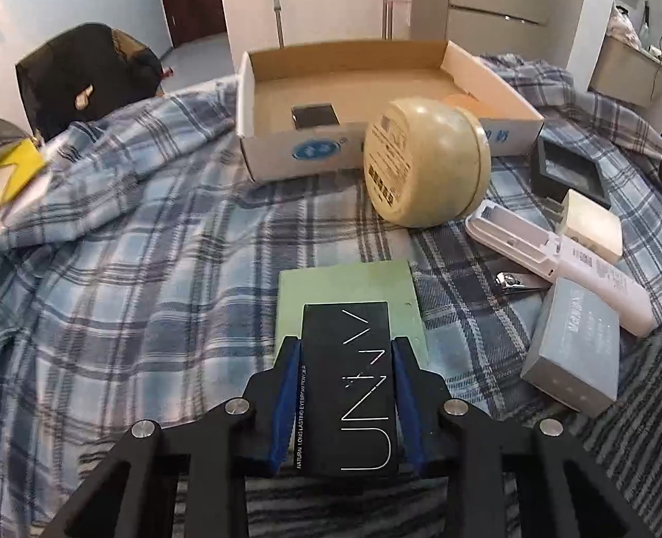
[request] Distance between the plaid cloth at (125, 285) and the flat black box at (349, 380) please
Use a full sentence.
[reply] The estimated distance from the flat black box at (349, 380) to the plaid cloth at (125, 285) is 158mm.
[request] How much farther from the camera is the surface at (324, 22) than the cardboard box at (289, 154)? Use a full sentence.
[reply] From the viewpoint, the surface at (324, 22) is farther than the cardboard box at (289, 154) by approximately 1055mm.
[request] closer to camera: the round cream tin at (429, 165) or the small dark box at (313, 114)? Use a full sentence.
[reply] Comparing the round cream tin at (429, 165) with the small dark box at (313, 114), the nearer to the camera is the round cream tin.
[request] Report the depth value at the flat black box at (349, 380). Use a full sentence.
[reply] In this image, the depth of the flat black box at (349, 380) is roughly 107mm.
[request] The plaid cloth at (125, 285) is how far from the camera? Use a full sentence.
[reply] The z-distance from the camera to the plaid cloth at (125, 285) is 177mm.
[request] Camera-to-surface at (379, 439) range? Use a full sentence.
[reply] Measured from the camera, the surface at (379, 439) is 92mm away.
